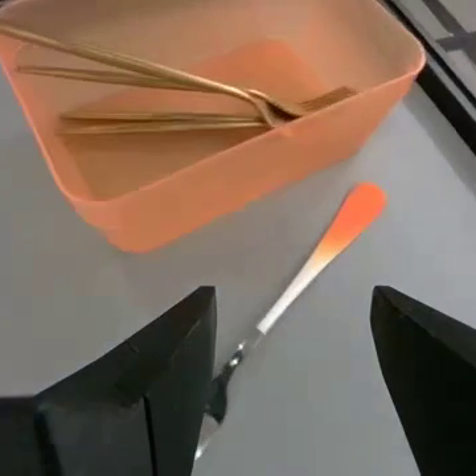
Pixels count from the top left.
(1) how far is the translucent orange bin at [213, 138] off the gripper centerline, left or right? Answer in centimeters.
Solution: Best guess: 3.9 cm to the left.
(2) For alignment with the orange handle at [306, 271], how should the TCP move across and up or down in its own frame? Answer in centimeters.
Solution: Move the gripper 1.1 cm to the right and 3.8 cm down.
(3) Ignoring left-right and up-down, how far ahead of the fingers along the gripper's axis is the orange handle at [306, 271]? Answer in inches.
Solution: Looks like 3.9 in.
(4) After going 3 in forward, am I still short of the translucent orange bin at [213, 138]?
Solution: yep
